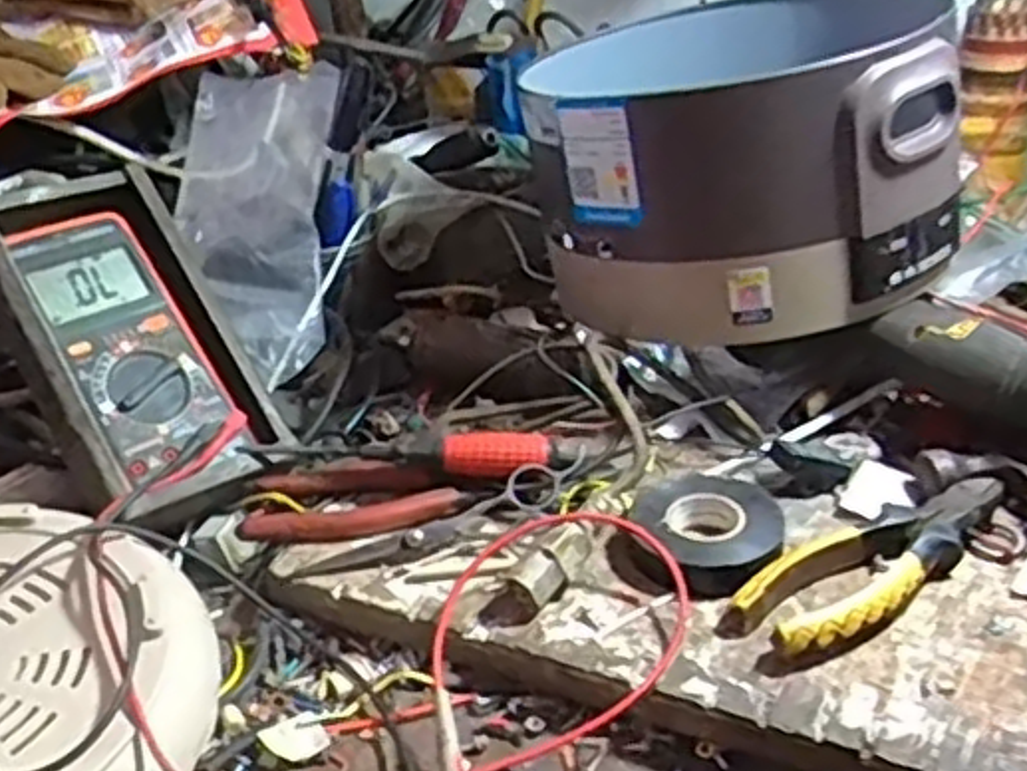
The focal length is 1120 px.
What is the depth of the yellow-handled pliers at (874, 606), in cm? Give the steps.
Edges: (716, 632), (1004, 489)
Real size parallel to the image plane: about 15.2 cm
Size in pixels = sqrt((1004 - 716)^2 + (632 - 489)^2) = 322 px
Distance from the camera = focal length * real size / size in pixels = 1120 * 15.2 / 322 = 52.9 cm
